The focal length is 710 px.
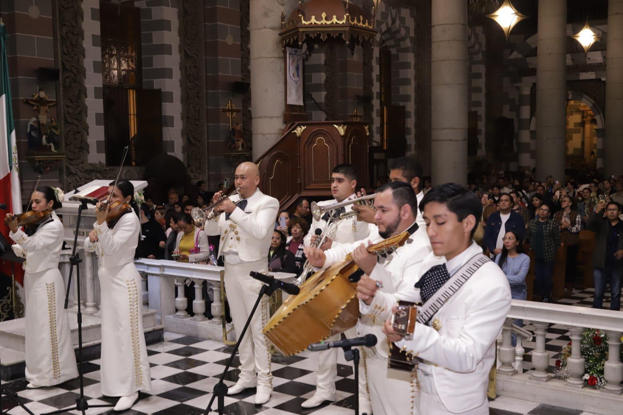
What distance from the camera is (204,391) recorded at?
6348 mm

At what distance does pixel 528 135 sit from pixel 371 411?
24447mm

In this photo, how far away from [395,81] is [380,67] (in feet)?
2.74

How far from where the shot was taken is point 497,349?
20.3 feet

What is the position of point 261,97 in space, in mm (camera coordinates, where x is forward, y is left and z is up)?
(11133, 780, 1719)

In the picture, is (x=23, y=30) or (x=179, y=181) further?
(x=179, y=181)

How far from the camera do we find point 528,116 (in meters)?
27.8

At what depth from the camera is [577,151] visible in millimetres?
32500

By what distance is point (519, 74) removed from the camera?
27.4 m

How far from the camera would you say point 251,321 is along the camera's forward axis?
6.23 meters

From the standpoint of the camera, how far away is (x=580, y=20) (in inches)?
1012

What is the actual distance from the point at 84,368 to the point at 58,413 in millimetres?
1392

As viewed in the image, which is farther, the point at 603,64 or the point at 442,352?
the point at 603,64

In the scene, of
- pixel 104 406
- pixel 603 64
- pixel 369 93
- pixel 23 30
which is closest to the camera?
pixel 104 406

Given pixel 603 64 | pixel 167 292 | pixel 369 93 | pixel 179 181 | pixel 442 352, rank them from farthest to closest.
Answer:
pixel 603 64 → pixel 369 93 → pixel 179 181 → pixel 167 292 → pixel 442 352

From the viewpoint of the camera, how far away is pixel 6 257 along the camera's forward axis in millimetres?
7250

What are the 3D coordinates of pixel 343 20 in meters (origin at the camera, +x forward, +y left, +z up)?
(11.82, -0.53, 3.11)

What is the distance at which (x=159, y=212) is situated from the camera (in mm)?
11383

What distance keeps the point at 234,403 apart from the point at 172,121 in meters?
11.1

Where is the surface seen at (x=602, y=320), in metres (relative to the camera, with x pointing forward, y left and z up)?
(5.52, -2.26, -0.88)

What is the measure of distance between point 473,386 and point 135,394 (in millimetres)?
3814

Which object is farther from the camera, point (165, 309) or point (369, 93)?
point (369, 93)

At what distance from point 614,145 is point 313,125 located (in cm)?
1259
